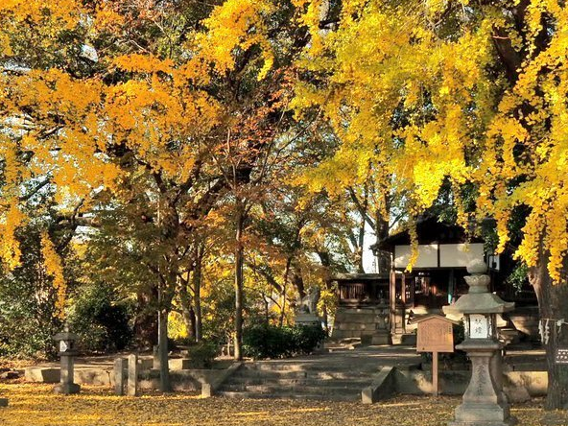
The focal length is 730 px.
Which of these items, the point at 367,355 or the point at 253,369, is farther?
the point at 367,355

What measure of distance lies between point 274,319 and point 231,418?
16471mm

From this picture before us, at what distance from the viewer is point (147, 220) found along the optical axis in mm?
12268

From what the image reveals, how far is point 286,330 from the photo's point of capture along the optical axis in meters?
17.3

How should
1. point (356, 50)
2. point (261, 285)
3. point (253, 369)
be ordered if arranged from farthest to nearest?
1. point (261, 285)
2. point (253, 369)
3. point (356, 50)

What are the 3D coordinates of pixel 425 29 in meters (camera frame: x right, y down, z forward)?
(1.66, -2.15, 8.75)

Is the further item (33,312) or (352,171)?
(33,312)

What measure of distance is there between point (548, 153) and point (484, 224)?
24.7 ft

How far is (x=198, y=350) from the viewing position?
562 inches

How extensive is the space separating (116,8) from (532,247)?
8.67 meters

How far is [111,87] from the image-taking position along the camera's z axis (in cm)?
1201

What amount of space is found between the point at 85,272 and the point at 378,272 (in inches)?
629

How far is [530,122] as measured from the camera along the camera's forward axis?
28.3 feet

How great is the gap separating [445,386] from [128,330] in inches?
392

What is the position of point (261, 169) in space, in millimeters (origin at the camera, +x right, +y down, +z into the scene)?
(-455, -854, 14590)

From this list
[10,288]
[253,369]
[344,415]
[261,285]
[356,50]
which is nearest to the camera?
[356,50]

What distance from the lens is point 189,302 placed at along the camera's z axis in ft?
53.0

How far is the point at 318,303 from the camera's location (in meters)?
26.7

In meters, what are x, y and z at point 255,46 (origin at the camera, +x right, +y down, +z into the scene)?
(-0.55, -3.19, 14.24)

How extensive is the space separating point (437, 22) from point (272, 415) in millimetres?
5785

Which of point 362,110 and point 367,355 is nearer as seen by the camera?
point 362,110

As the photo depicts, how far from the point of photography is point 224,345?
18.4m

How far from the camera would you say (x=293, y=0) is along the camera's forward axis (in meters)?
9.60
